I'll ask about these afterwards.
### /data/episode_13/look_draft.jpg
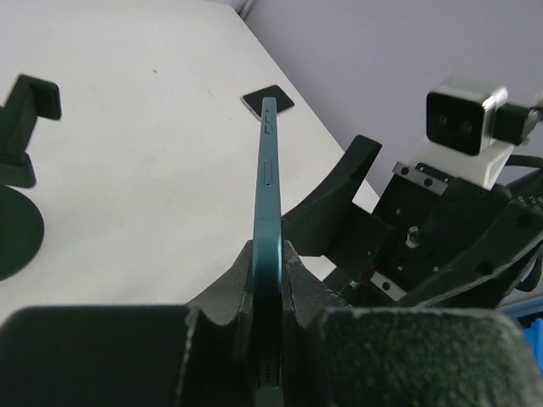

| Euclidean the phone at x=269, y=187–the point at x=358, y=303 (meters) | 0.17 |
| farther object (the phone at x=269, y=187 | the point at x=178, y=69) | point at x=178, y=69 |
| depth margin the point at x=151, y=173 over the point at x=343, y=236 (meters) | 0.22 |
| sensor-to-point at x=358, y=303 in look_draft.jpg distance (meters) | 0.25 |
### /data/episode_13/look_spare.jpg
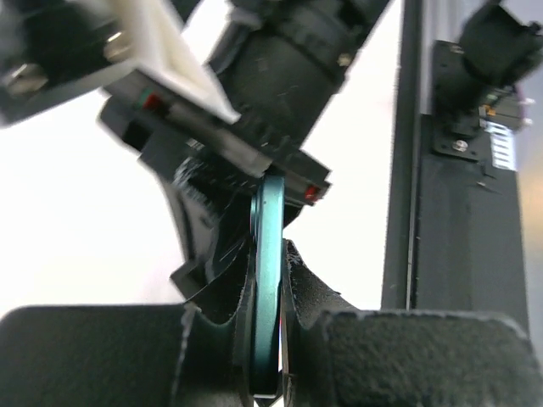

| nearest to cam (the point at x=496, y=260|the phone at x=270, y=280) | phone at x=270, y=280 |
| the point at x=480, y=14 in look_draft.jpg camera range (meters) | 0.63 |
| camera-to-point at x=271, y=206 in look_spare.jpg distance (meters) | 0.11 |
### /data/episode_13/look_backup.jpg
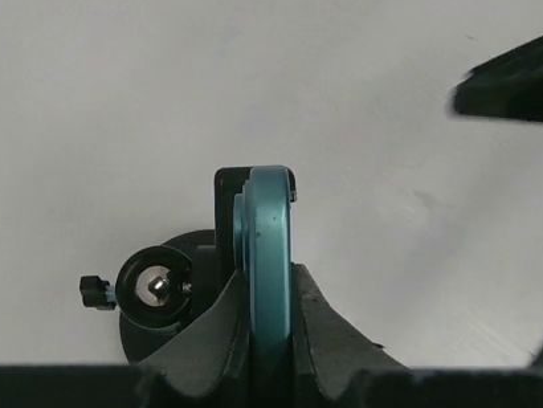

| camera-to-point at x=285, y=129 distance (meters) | 0.37 |
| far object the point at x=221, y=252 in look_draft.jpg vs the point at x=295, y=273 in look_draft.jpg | point at x=221, y=252 in look_draft.jpg |
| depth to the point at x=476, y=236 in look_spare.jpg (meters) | 0.40 |
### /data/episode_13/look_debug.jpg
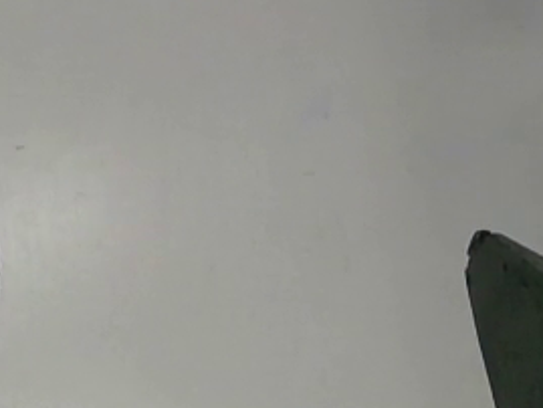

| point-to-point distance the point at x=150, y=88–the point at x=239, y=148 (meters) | 0.06 |
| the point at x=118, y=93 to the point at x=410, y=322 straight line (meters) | 0.24 |
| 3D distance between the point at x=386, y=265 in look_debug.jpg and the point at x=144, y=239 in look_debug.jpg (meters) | 0.17 |
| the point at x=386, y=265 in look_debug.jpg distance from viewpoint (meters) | 0.49 |
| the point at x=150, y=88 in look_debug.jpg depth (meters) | 0.39 |
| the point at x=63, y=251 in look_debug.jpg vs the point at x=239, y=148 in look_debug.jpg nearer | point at x=63, y=251 in look_debug.jpg |
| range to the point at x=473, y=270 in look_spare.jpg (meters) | 0.38 |
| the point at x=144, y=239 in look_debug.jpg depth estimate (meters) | 0.39 |
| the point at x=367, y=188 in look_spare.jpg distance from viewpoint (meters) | 0.41 |
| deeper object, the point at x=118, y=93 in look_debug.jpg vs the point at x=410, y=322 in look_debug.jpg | point at x=410, y=322 in look_debug.jpg |
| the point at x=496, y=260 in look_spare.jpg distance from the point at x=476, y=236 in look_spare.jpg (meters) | 0.04 |
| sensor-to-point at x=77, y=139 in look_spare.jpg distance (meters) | 0.39 |
